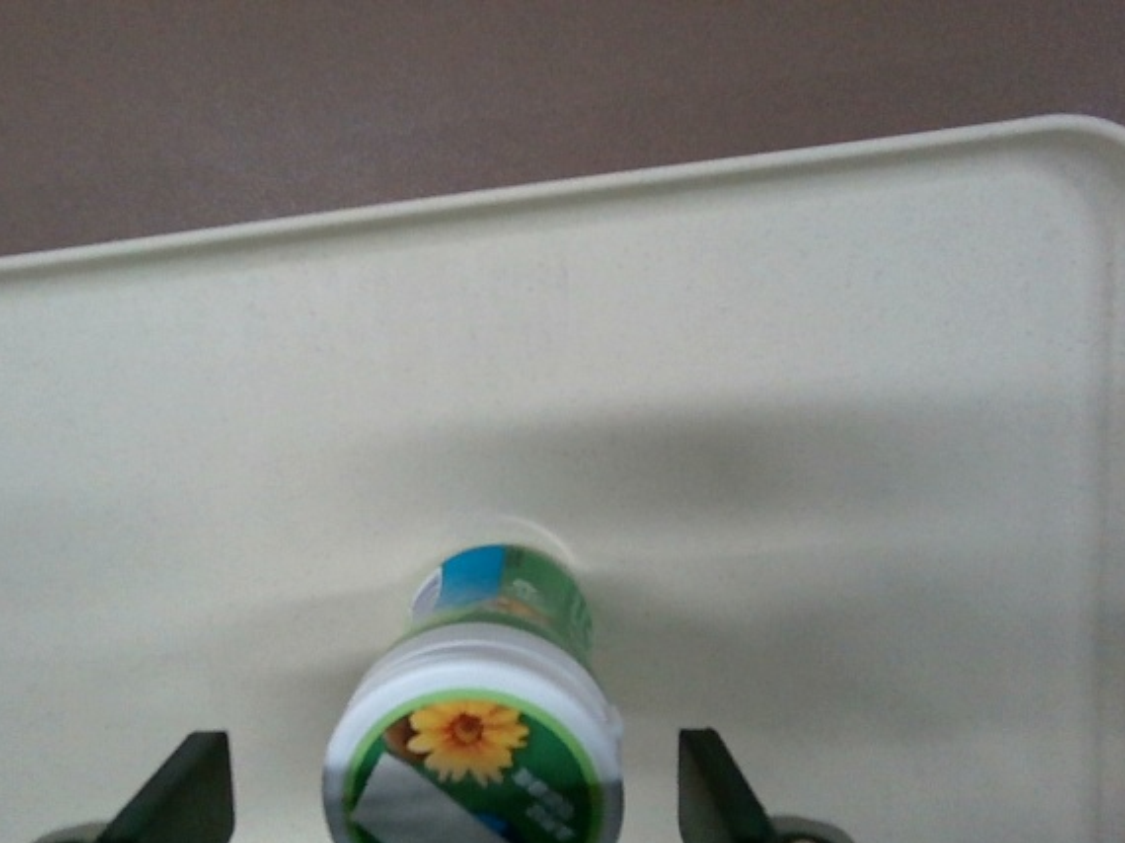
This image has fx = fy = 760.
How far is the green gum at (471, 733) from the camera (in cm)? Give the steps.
True span ≈ 5.3 cm
Endpoints: (371, 668), (619, 830)
Span in pixels = sqrt((619 - 371)^2 + (830 - 668)^2) = 296 px
Depth = focal length * true span / span in pixels = 760 * 5.3 / 296 = 13.6 cm
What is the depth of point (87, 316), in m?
0.208
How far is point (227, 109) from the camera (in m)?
0.198
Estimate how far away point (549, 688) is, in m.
0.130
